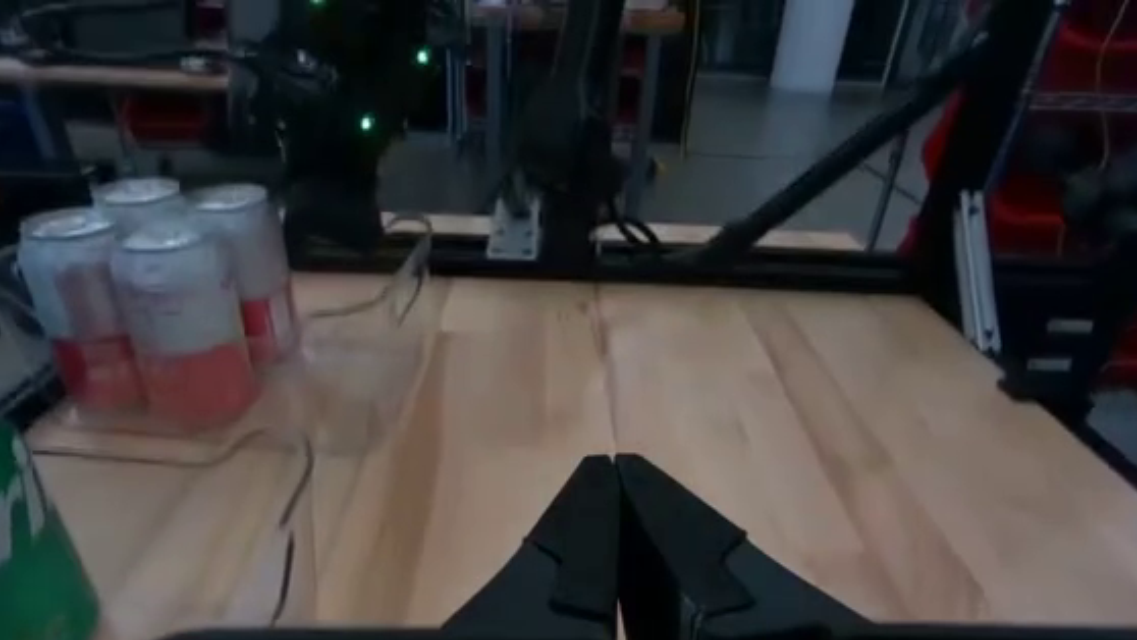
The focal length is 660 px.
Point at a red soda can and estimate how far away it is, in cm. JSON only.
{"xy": [70, 235], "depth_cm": 41.3}
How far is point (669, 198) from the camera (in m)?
3.41
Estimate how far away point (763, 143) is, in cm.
427.1
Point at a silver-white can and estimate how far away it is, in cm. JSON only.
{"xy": [137, 202], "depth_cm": 43.8}
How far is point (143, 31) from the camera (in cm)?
233.6
